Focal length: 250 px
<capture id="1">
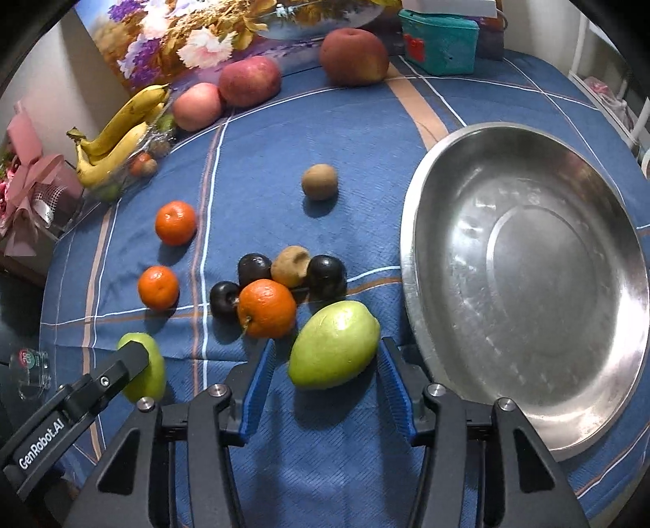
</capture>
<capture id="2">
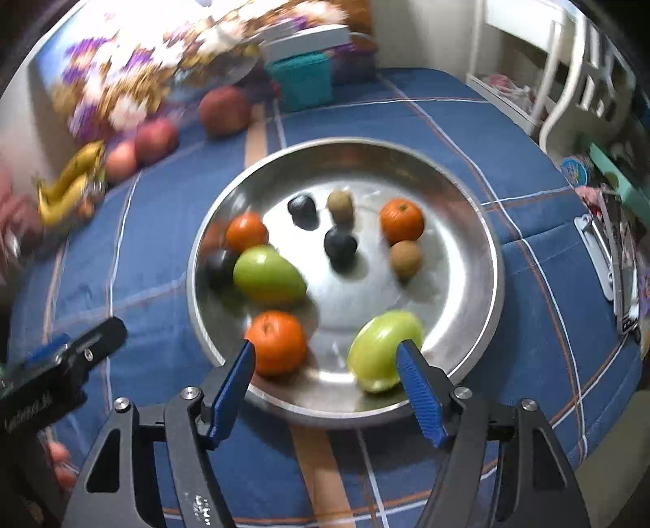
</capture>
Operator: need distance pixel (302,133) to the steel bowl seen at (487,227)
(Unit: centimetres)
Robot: 22.8 cm
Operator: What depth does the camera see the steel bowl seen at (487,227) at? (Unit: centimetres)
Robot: 15.3 cm
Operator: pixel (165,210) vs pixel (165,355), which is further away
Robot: pixel (165,210)
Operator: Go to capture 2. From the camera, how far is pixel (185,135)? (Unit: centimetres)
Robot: 32.3 cm
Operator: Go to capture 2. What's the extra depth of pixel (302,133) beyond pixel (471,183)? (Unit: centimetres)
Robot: 5.1 cm
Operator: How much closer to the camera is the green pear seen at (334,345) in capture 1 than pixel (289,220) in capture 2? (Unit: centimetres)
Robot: 10.0 cm
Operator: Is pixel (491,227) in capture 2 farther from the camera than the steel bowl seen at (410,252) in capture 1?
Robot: yes
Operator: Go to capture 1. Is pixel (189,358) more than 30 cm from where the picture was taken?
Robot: no
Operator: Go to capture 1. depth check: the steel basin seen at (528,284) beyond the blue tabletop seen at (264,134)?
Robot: no
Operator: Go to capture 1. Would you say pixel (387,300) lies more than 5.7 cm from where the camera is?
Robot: yes
